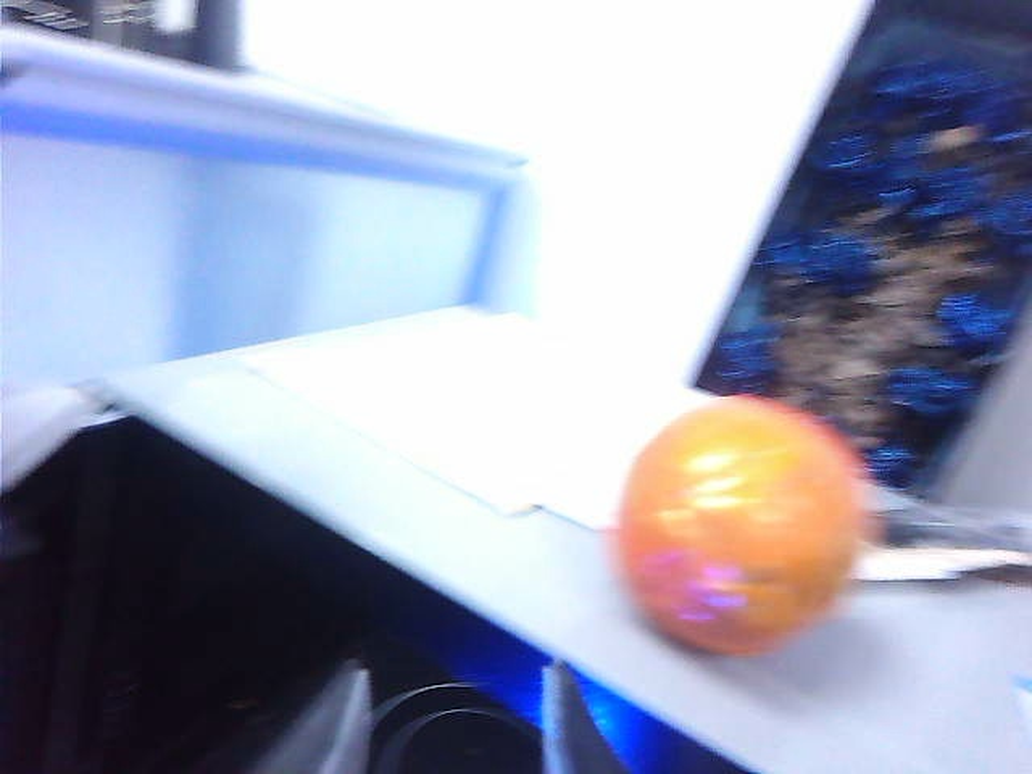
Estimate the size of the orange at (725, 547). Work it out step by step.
Real span ≈ 7.8 cm
Opposite edges: (669, 638), (807, 416)
Span in the image = √((807 − 669)² + (638 − 416)²) = 261 px
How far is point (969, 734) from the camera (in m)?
0.227
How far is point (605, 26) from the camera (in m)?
0.778
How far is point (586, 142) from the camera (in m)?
0.811
